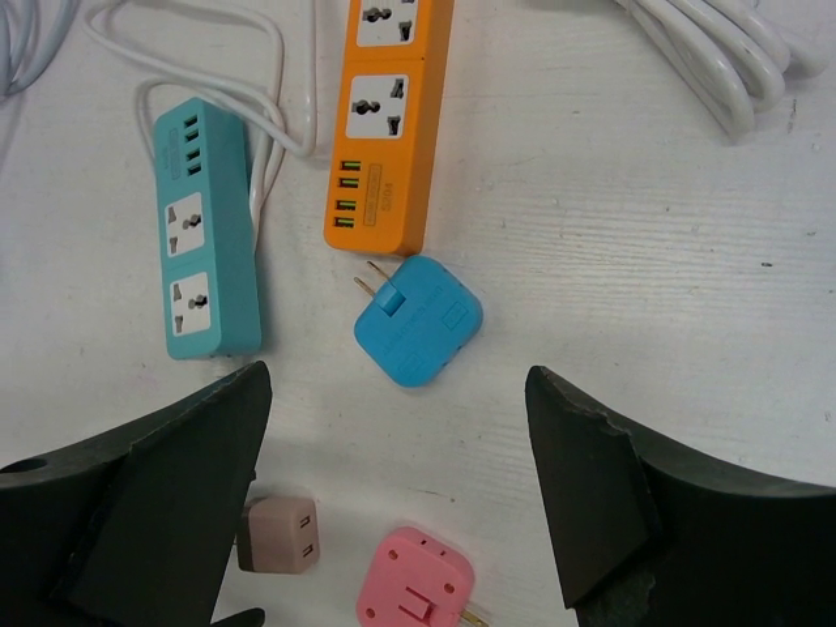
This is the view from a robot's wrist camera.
Suppose someone exchanges the positions of the teal power strip at pixel (210, 288) and the plug at pixel (422, 316); where would the teal power strip at pixel (210, 288) sit relative to the plug at pixel (422, 316) in the photo, right or left?
Right

If this image were rotated a full 360 degrees, on which side of the teal power strip at pixel (210, 288) would the orange power strip at pixel (399, 38) be, left or right?
Right

